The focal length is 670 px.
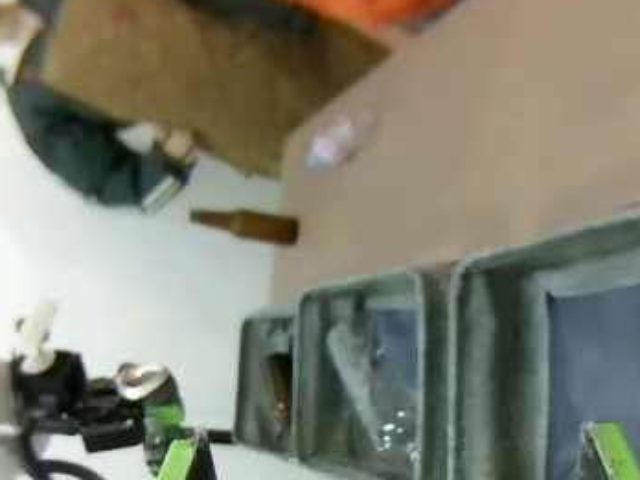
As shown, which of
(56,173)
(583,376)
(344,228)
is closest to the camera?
(583,376)

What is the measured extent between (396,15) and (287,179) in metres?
0.497

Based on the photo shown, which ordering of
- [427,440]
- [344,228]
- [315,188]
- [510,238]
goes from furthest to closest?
[315,188] > [344,228] > [510,238] > [427,440]

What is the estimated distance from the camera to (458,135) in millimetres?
745

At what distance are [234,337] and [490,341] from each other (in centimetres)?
114.8

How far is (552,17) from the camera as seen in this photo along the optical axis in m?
0.608

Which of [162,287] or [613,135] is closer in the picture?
[613,135]

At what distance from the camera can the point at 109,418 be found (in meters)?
0.664

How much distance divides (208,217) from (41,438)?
1.758ft

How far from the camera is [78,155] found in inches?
56.88

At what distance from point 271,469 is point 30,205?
0.885m

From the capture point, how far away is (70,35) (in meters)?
1.335

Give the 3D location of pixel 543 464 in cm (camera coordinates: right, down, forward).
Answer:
(18.5, 18.8, 51.8)

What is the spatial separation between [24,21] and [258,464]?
3.951ft

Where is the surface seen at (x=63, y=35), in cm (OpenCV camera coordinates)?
(-55.7, -43.7, 133.3)

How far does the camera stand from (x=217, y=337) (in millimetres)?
1609

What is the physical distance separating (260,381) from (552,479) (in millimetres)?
686

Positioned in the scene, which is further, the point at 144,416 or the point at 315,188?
the point at 315,188

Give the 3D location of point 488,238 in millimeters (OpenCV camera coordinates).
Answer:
(170, -2, 666)

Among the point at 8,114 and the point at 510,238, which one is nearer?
the point at 510,238

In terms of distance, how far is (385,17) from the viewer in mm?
871

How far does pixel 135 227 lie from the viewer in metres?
1.593

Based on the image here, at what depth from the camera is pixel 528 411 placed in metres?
0.536
